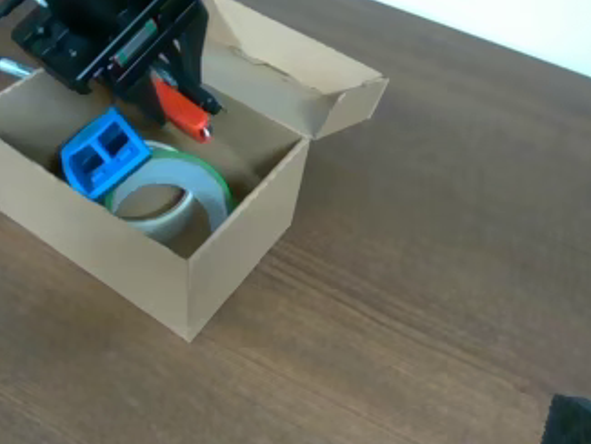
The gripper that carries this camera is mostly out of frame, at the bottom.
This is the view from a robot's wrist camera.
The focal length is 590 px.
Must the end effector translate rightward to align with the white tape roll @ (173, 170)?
No
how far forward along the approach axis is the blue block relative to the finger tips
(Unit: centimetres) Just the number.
30.5
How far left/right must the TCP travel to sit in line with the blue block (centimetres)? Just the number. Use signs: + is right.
-11.2
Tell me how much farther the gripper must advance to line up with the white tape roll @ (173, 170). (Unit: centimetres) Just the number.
32.0
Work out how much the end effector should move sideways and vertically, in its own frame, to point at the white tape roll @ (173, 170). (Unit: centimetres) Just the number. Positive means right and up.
(-6.9, -7.9)
